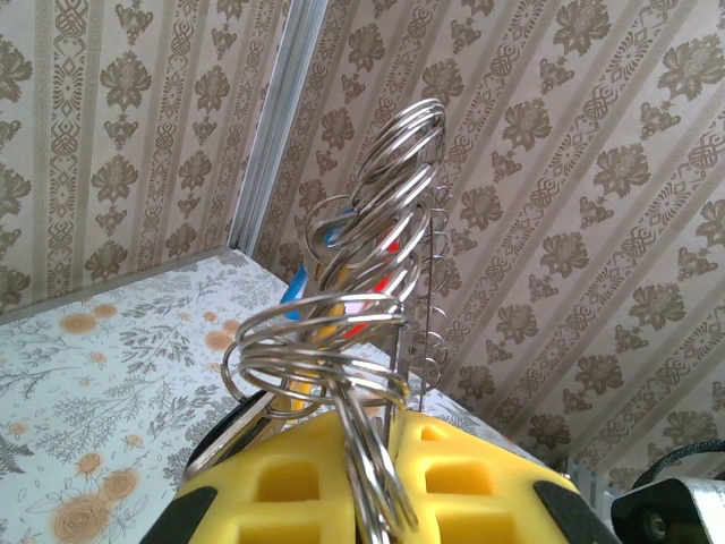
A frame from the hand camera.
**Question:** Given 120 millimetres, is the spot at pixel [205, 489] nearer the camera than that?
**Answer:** Yes

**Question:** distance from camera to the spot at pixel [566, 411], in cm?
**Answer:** 71.0 centimetres

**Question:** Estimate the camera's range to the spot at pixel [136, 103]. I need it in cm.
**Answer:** 57.2 centimetres

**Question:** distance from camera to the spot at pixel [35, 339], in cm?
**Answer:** 53.4 centimetres

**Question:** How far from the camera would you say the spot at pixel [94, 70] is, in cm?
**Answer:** 50.7 centimetres

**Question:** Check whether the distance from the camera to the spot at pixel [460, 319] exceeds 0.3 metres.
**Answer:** Yes

